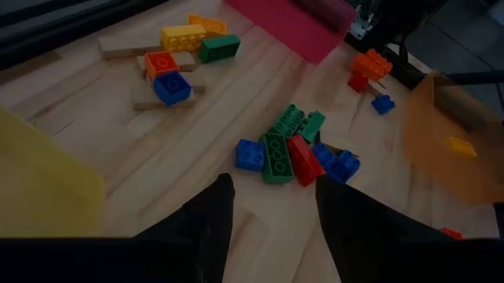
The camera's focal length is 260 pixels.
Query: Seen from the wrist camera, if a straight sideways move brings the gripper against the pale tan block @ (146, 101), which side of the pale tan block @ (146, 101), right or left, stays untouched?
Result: Left
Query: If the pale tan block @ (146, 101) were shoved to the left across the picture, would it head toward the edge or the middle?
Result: The edge
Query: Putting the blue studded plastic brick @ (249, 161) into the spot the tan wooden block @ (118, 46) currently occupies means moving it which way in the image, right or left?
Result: Left
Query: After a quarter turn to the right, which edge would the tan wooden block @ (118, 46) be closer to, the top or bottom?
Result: Top
